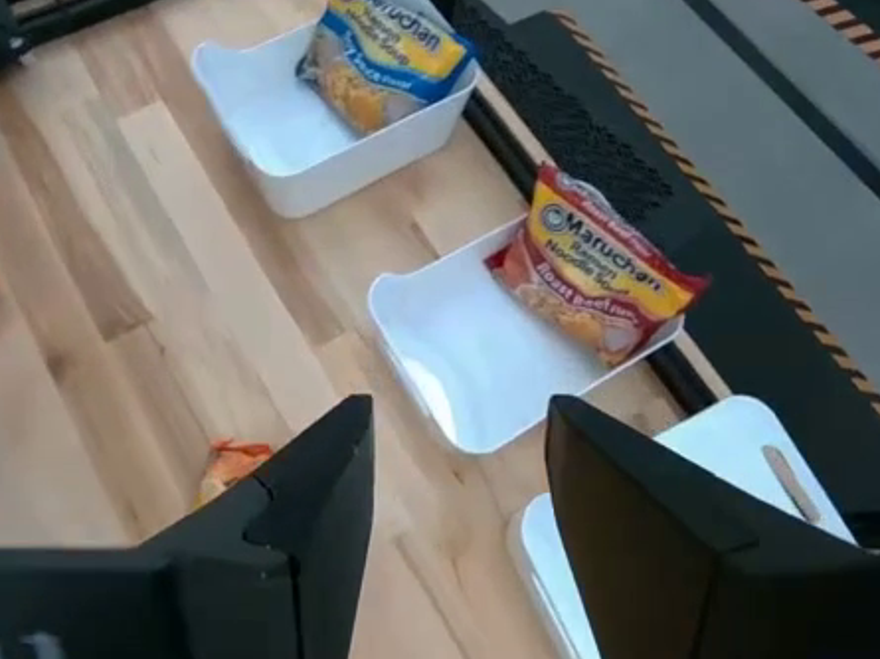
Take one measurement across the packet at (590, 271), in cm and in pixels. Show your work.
Actual size ~ 11.7 cm
Edge pixels: (528, 219), (657, 327)
Apparent size = sqrt((657 - 528)**2 + (327 - 219)**2) = 168 px
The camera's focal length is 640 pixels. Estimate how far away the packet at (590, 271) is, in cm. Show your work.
Depth = focal length * actual size / apparent size = 640 * 11.7 / 168 = 44.6 cm
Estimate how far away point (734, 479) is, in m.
0.44
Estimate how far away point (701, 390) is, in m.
0.49
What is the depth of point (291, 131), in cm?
56.1
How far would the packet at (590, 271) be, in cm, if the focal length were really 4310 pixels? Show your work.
Depth = focal length * actual size / apparent size = 4310 * 11.7 / 168 = 300.2 cm
